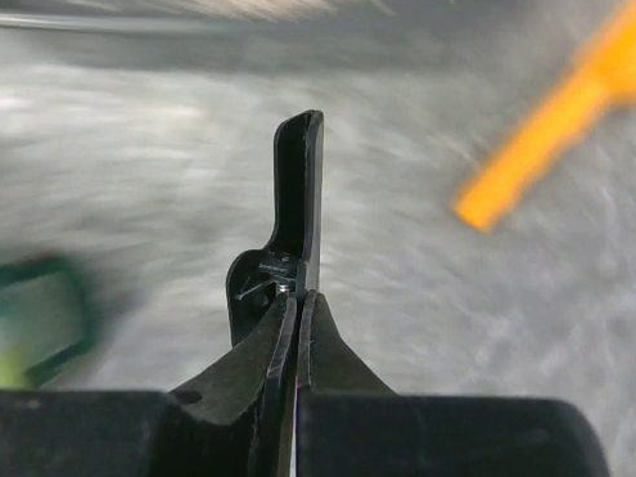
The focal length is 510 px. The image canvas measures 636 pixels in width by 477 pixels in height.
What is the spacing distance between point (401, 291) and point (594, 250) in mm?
138

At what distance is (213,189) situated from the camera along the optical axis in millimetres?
337

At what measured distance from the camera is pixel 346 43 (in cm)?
32.9

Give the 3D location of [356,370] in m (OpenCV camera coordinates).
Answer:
(0.007, 0.023, 0.086)

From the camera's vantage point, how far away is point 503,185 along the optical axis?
12.44 inches

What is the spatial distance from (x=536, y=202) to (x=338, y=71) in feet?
0.529

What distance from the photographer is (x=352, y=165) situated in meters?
0.338

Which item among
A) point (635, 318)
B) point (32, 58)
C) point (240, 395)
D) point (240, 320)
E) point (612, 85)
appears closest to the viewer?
point (240, 395)

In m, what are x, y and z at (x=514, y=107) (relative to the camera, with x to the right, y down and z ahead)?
(0.132, -0.088, 0.337)

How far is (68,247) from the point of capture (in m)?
0.339

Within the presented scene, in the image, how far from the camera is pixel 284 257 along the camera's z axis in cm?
14.9

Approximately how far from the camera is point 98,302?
1.127 feet

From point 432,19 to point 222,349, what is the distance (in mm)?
261

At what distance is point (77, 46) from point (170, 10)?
0.212ft

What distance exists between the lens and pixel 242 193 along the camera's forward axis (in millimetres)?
338

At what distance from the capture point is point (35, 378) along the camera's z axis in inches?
11.58

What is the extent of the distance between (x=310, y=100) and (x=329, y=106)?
1.3 centimetres

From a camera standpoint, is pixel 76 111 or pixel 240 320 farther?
pixel 76 111

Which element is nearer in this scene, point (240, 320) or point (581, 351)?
point (240, 320)

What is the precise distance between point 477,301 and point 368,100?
0.156 metres

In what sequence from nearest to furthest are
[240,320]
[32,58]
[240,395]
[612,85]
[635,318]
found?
[240,395] < [240,320] < [612,85] < [32,58] < [635,318]

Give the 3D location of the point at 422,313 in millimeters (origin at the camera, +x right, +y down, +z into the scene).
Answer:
(72, 52, 351)

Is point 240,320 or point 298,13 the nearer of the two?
point 240,320
